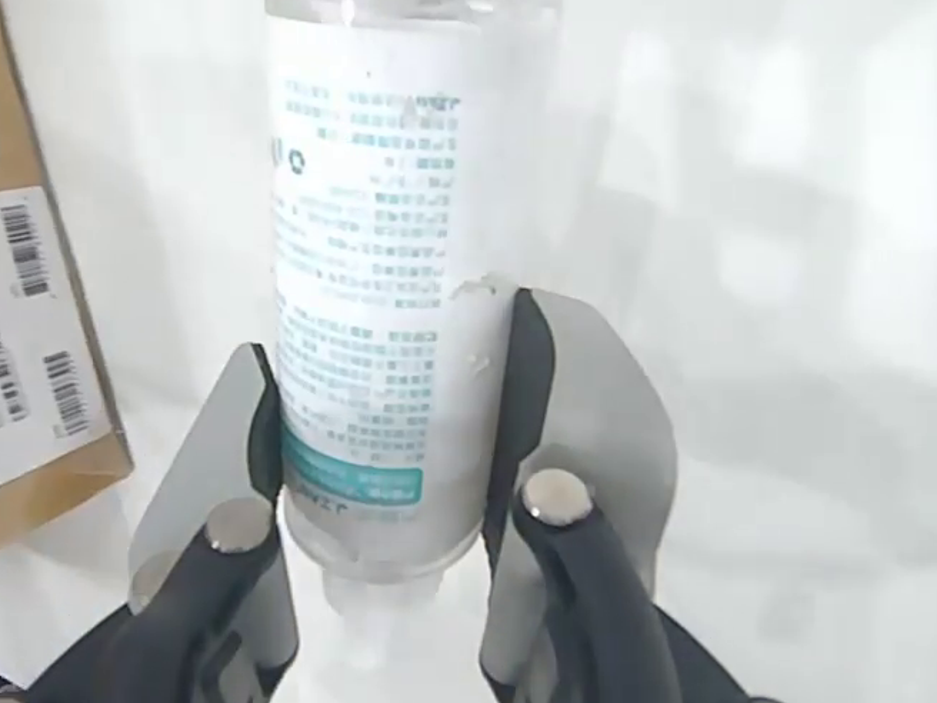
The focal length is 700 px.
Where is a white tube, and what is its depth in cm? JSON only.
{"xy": [407, 85], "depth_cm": 7.9}
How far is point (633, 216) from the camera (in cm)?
15.2
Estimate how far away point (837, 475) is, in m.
0.144
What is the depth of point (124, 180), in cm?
24.3
